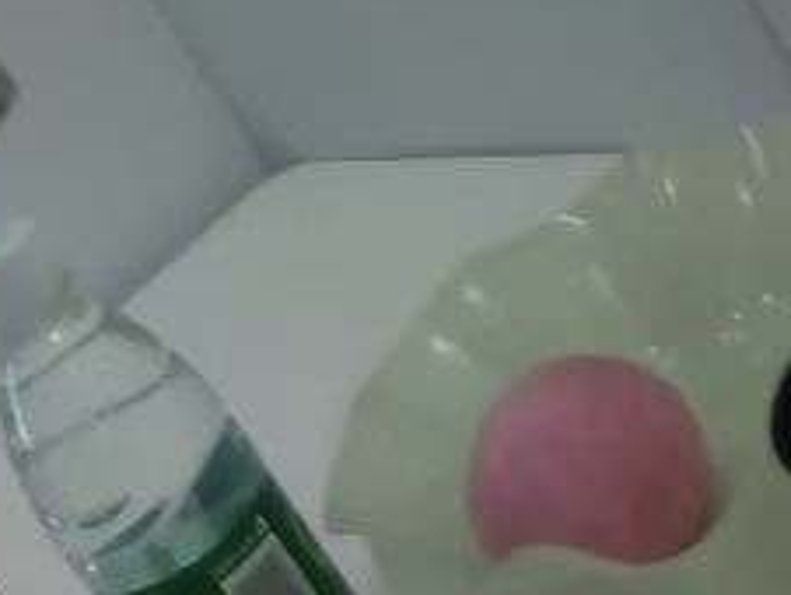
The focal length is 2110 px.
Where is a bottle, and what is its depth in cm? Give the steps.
Pixel: (197, 558)
Edges: (77, 573), (252, 445)
Size in the image = sqrt((252 - 77)^2 + (573 - 445)^2) = 217 px
Real size ≈ 5.8 cm
Distance from the camera = focal length * real size / size in the image = 2110 * 5.8 / 217 = 56.4 cm
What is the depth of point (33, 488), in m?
0.572
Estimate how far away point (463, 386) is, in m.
0.652
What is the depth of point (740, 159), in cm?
66.7
